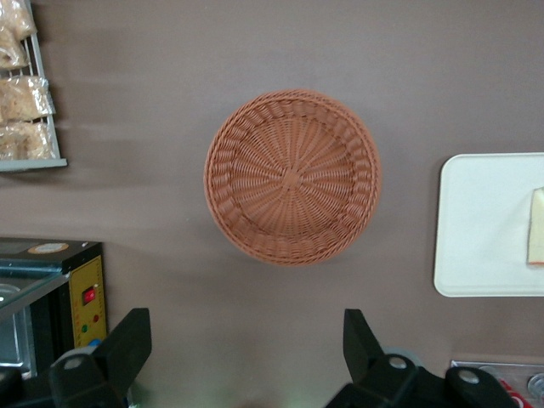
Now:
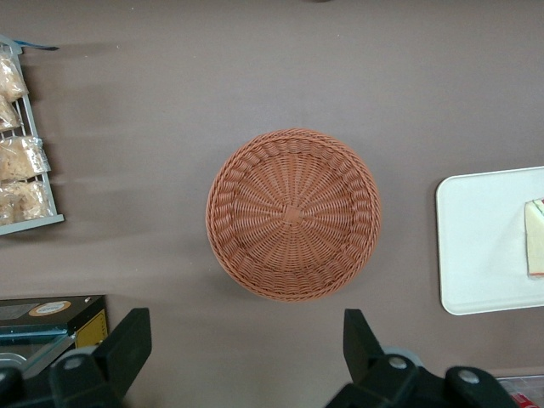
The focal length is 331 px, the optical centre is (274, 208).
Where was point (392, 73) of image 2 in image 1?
[409, 40]
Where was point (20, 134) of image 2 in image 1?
[28, 74]
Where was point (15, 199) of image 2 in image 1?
[20, 139]
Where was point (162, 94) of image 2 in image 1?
[171, 45]
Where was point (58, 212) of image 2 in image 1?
[61, 156]
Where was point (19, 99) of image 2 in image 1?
[28, 37]
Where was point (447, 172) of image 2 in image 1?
[455, 149]
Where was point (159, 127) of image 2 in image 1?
[165, 79]
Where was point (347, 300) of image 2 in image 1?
[338, 269]
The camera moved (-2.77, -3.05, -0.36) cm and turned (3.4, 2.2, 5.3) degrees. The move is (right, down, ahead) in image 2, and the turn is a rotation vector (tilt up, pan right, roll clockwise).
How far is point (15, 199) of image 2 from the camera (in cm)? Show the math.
In image 1: (20, 139)
Lens distortion: small
With the camera's turn undone = (20, 139) rotated by (-3.4, -2.2, -5.3) degrees = (-3, 182)
Parallax in x = -3 - 15 = -18 px
Pixels from centre = -3 - 274 = -277 px
Depth = (focal length * move right - pixels from centre * move ahead) / parallax = (331 * (-2.77) - (-277) * (-0.36)) / (-18) = (-916.87 - 99.72) / (-18) = -1016.59 / (-18) = 56.5 cm
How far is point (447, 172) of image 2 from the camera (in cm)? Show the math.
In image 1: (455, 149)
Lens distortion: small
With the camera's turn undone = (455, 149) rotated by (-3.4, -2.2, -5.3) degrees = (432, 155)
Parallax in y = 155 - 172 = -17 px
Pixels from centre = 155 - 208 = -53 px
Depth = (focal length * move down - pixels from centre * move ahead) / parallax = (331 * (-3.05) - (-53) * (-0.36)) / (-17) = (-1009.55 - 19.08) / (-17) = -1028.63 / (-17) = 60.5 cm
